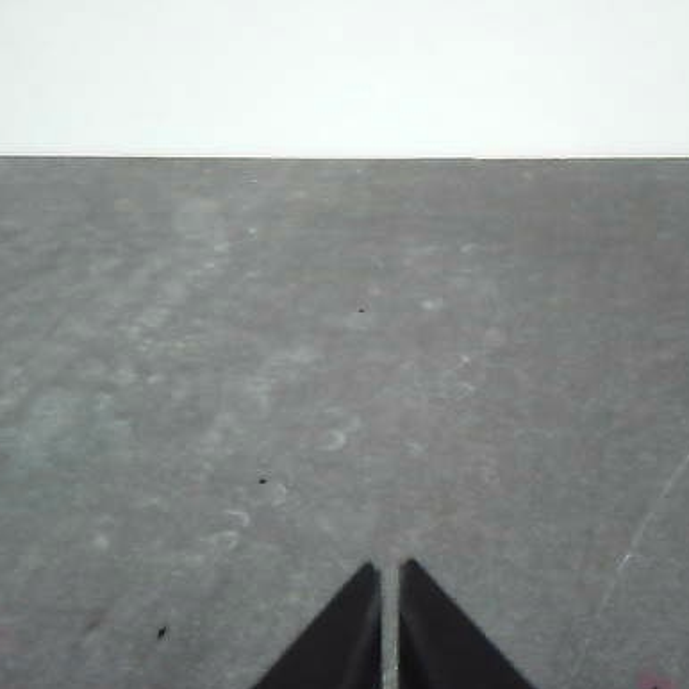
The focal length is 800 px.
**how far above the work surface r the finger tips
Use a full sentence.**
To bring its tips level with the work surface, the hand must descend 11.8 centimetres.

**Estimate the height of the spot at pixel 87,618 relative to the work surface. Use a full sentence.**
Relative to the work surface, the height of the spot at pixel 87,618 is 0.0 centimetres.

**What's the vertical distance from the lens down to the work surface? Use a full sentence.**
The camera is 21.0 centimetres above the work surface.

